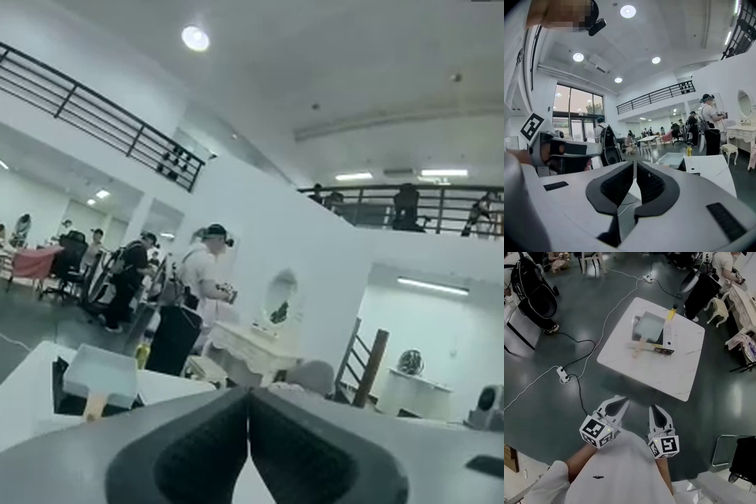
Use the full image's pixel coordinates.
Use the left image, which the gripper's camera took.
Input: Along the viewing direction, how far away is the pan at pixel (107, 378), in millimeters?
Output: 499
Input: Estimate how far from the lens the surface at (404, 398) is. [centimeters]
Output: 315.5
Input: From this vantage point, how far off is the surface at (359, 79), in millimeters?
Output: 4103
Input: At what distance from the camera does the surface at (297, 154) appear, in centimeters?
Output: 680.5
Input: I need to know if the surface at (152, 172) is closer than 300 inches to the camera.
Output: Yep.
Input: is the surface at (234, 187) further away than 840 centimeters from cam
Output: Nope.
